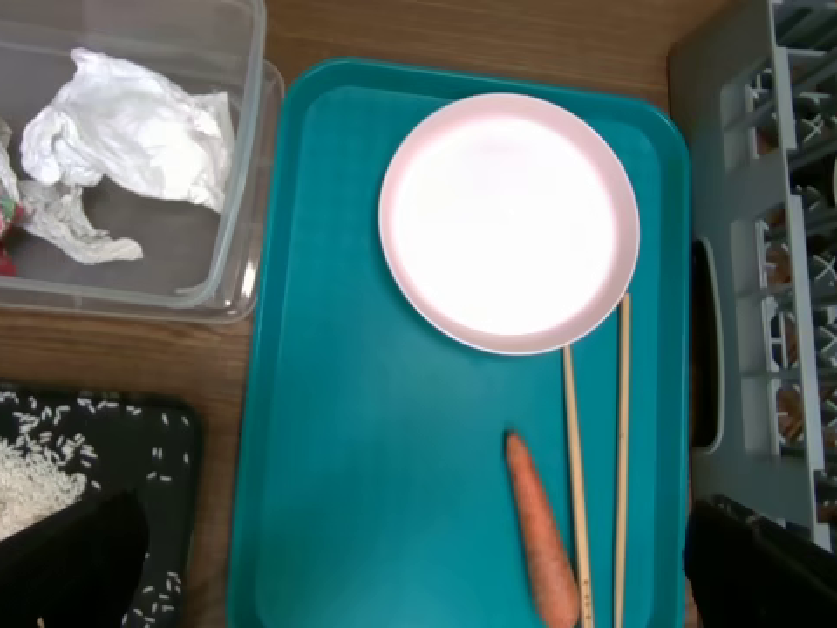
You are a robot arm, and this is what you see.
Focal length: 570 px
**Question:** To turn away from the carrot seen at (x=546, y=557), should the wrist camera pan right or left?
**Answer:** Left

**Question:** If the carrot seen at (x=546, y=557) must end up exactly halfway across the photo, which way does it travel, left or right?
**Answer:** Left

